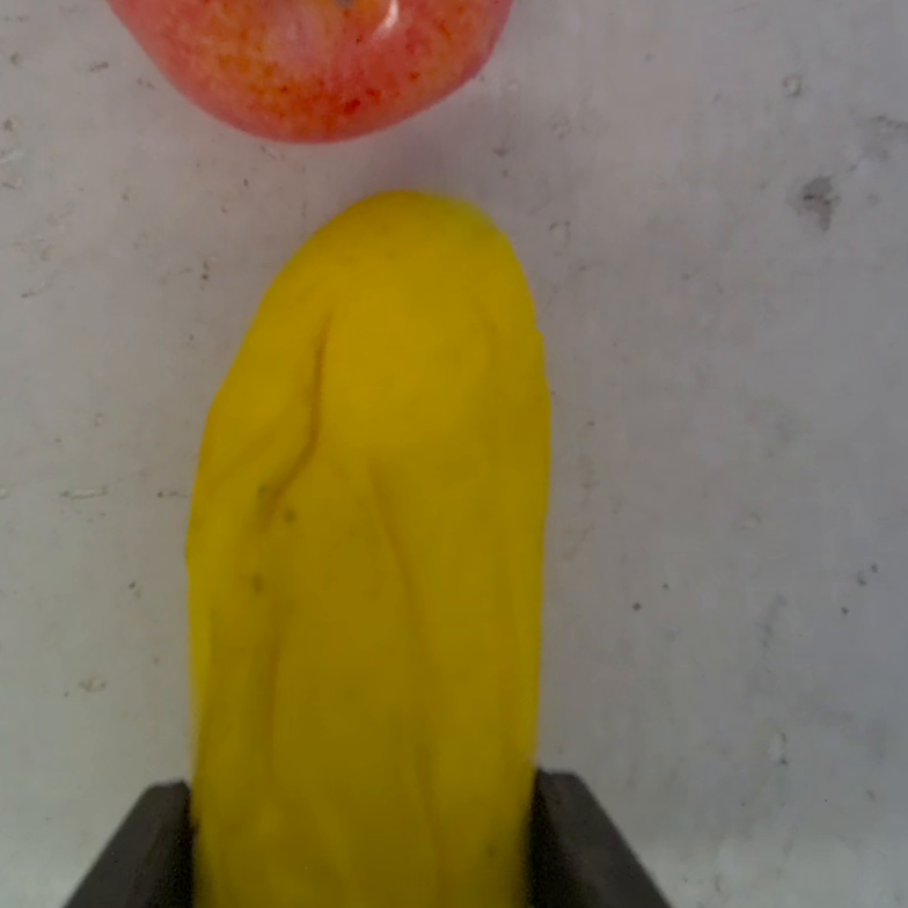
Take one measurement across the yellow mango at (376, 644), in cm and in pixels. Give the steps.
True size ≈ 3.9 cm
Opposite edges: (191, 637), (539, 652)
Size in pixels = √((539 − 191)² + (652 − 637)²) = 348 px
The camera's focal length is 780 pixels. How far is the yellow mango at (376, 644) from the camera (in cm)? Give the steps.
Depth = focal length × true size ÷ size in pixels = 780 × 3.9 ÷ 348 = 8.7 cm
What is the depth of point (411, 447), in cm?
8.6
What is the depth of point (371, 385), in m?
0.09
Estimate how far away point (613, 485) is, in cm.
12.8
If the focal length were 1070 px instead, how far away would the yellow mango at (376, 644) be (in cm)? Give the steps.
Depth = focal length × true size ÷ size in pixels = 1070 × 3.9 ÷ 348 = 12.0 cm
